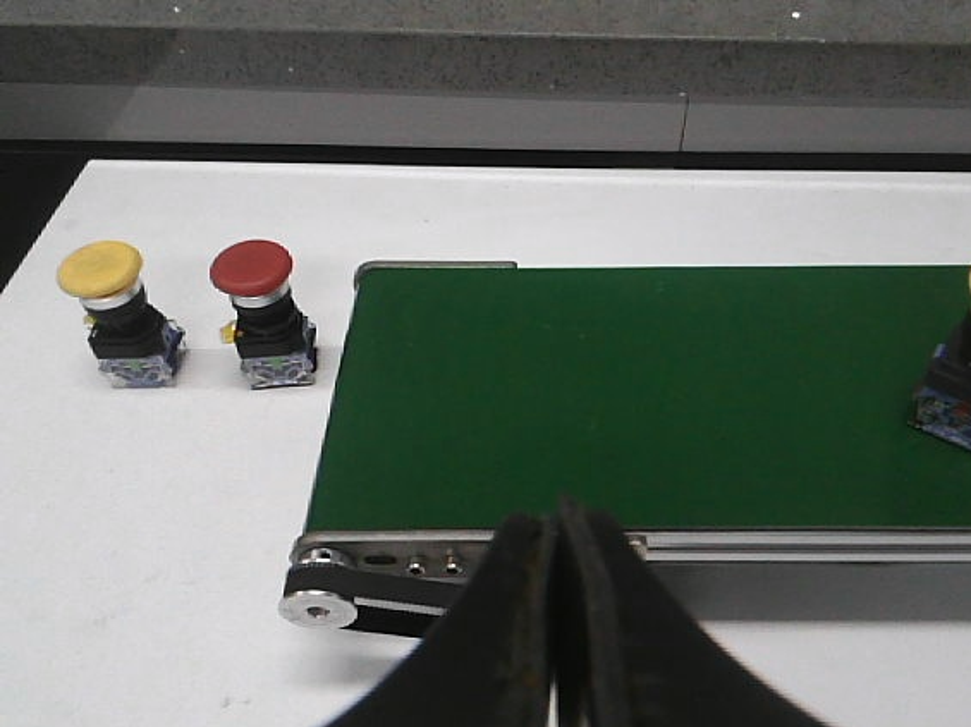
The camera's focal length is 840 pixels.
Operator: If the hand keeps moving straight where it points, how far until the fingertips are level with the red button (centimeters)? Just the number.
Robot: 30.4
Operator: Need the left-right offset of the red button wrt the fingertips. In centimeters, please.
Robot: 13.8 to the left
